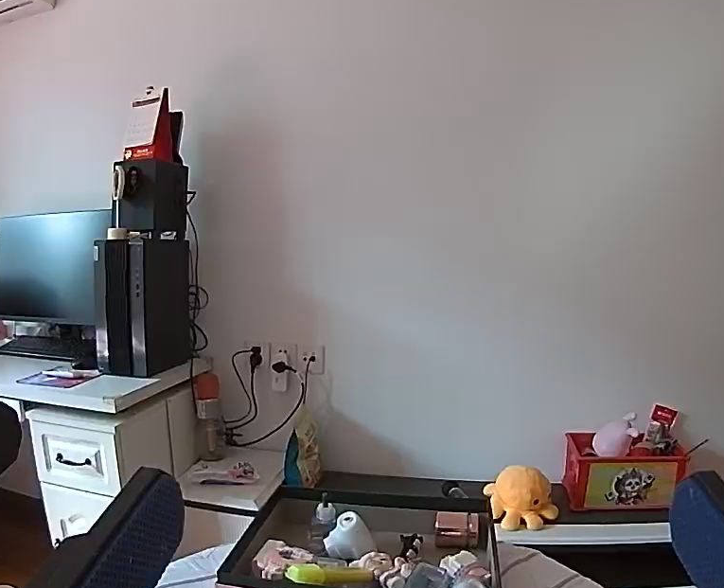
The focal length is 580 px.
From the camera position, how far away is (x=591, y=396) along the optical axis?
1573mm

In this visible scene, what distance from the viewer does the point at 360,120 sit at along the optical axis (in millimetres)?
1665

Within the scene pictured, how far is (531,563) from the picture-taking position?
0.616 meters

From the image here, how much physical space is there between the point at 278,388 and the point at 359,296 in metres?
0.367

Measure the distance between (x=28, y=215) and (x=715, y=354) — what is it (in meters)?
2.220

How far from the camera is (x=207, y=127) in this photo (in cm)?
175.1

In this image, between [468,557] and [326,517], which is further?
[326,517]

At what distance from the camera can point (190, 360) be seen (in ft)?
5.591

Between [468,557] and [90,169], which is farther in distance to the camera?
[90,169]

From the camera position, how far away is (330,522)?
654 millimetres

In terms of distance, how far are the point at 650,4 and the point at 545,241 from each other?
851mm

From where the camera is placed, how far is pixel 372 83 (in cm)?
165.6

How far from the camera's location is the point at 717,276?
149.2cm

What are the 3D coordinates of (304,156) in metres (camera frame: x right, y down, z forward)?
(-0.175, -0.405, 1.697)

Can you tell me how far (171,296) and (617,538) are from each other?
1.336 meters

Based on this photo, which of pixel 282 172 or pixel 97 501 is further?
pixel 282 172

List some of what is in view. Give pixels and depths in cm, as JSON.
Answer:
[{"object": "red box", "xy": [624, 482], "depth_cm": 136.3}, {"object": "yellow-green marker-like stick", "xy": [330, 574], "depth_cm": 52.0}, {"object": "low dark cabinet", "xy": [586, 529], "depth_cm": 128.4}, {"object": "orange plush octopus", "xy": [521, 496], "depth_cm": 133.3}]

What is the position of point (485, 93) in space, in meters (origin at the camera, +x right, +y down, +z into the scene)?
(0.350, -0.585, 1.599)
